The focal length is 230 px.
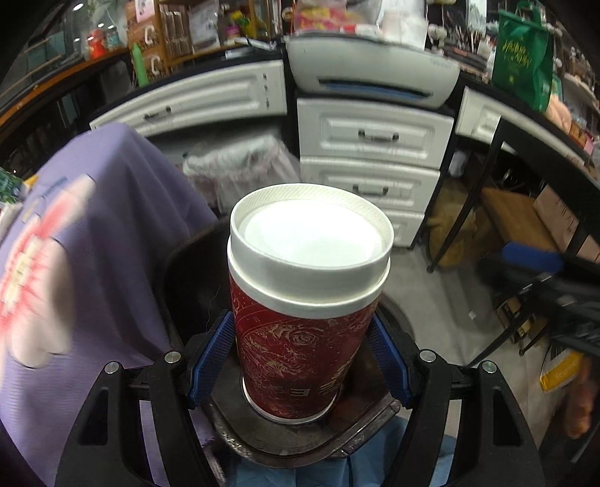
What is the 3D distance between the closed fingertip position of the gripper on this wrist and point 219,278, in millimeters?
252

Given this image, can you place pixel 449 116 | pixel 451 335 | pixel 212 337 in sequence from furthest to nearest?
pixel 451 335
pixel 449 116
pixel 212 337

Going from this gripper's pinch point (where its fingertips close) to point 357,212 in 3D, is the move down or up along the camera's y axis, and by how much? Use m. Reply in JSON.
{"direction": "up", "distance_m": 0.051}

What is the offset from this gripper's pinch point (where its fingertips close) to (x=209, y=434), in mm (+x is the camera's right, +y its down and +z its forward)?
(-76, 118, 5)

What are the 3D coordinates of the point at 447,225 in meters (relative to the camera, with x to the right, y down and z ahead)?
(0.548, -0.097, 0.731)

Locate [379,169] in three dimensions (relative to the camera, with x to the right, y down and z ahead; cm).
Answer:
(22.3, -23.4, 59.8)

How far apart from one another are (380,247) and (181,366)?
81 millimetres

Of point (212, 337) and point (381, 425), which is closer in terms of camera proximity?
point (212, 337)

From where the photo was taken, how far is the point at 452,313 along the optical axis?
71.0 cm

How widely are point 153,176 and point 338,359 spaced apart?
0.879 feet

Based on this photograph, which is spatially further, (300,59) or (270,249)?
(300,59)

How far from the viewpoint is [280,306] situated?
0.232 ft

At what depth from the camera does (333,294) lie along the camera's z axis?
0.068 metres

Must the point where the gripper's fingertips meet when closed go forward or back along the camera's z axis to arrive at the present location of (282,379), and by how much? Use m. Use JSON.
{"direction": "back", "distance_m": 0.036}

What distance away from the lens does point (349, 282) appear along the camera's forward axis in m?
0.067

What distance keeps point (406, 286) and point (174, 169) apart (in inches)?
32.13

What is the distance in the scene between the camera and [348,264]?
0.217 ft

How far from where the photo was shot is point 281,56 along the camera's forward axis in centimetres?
38.9

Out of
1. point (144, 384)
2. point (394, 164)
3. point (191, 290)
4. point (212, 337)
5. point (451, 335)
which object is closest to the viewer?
point (144, 384)

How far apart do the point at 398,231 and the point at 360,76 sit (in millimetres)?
551

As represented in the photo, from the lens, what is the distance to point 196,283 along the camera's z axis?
1.021 feet

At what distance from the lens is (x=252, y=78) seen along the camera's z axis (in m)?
0.432

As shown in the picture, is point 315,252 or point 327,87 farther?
point 327,87

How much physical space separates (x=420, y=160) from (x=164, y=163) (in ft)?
2.045

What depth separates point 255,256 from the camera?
69 millimetres

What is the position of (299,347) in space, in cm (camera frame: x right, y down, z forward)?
(-0.1, 3.5, 7.9)

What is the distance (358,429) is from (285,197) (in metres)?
0.184
